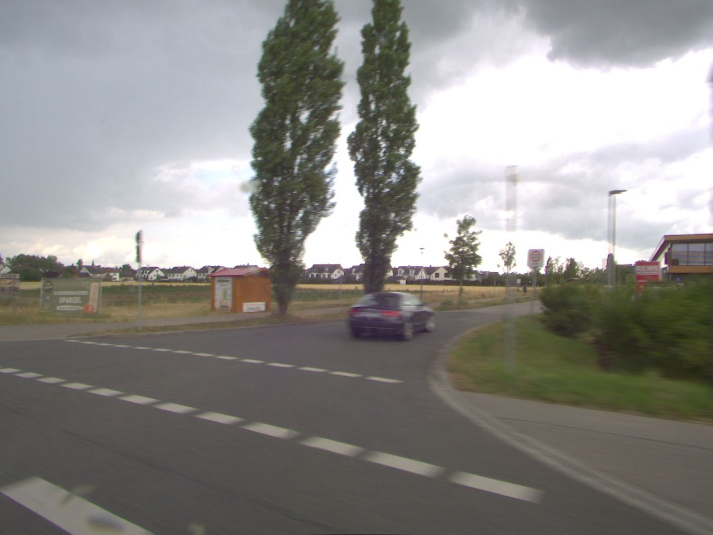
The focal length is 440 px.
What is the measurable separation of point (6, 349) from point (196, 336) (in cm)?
467

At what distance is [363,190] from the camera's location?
78.8 feet

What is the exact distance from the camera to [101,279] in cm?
2089

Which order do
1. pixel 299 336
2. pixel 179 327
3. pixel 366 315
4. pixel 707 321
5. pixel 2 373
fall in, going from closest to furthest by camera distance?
pixel 2 373
pixel 707 321
pixel 366 315
pixel 299 336
pixel 179 327

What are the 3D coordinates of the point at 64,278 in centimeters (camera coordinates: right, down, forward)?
(-1428, 52, 2135)

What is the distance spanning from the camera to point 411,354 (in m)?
10.7

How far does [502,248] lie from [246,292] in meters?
32.9

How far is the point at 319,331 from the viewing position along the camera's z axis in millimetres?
15238

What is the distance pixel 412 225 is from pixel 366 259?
309 centimetres

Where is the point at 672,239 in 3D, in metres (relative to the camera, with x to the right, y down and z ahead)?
(41.26, -3.51, 57.31)

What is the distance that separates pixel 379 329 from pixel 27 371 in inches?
308

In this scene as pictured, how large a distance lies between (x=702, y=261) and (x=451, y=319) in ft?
178

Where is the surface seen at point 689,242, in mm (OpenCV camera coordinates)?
(44333, -3224, 58506)

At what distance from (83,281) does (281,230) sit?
10.6 meters

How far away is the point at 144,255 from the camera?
583 inches

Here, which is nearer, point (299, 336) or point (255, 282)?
point (299, 336)

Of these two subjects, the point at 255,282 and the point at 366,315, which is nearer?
the point at 366,315

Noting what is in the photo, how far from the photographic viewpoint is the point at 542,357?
9.86m

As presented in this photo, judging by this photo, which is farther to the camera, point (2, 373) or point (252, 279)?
point (252, 279)

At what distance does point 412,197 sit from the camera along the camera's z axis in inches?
940

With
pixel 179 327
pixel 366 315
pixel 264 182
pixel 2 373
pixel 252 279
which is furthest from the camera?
pixel 252 279

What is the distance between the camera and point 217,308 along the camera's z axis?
24.3m

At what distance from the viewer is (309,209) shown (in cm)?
1872
